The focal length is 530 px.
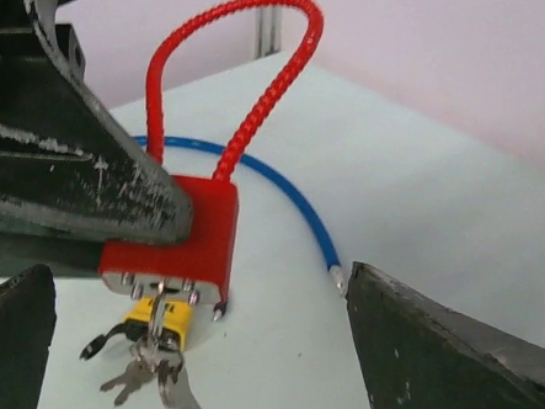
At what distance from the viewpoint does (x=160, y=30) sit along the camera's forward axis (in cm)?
76.9

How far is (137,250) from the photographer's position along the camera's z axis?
0.430ft

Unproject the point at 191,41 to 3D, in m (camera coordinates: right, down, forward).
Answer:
(-0.128, -0.254, 0.819)

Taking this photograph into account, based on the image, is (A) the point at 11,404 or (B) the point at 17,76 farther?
(B) the point at 17,76

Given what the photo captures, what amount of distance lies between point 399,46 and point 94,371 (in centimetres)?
55.5

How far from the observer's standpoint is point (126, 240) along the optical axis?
0.132 m

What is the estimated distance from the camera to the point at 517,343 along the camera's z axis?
99 millimetres

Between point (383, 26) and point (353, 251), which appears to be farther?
point (383, 26)

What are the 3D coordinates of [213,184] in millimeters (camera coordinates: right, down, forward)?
(-16, -5, 143)

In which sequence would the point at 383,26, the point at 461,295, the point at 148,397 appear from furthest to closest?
the point at 383,26
the point at 461,295
the point at 148,397

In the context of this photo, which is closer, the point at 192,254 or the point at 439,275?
the point at 192,254

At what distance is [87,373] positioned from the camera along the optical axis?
1.250ft

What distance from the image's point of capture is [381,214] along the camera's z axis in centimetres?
55.2

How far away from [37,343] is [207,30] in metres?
0.772

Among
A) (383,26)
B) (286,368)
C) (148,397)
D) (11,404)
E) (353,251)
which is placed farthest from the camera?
(383,26)

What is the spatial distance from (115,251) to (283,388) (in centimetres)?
28.7

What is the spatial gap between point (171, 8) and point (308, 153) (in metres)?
0.322

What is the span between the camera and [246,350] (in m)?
0.409

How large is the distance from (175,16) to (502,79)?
0.446 m

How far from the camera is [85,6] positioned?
2.215 ft

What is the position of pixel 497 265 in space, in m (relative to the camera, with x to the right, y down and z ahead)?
(0.199, 0.055, 0.503)

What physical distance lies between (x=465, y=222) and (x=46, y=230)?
0.487 m

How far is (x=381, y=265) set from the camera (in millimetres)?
493
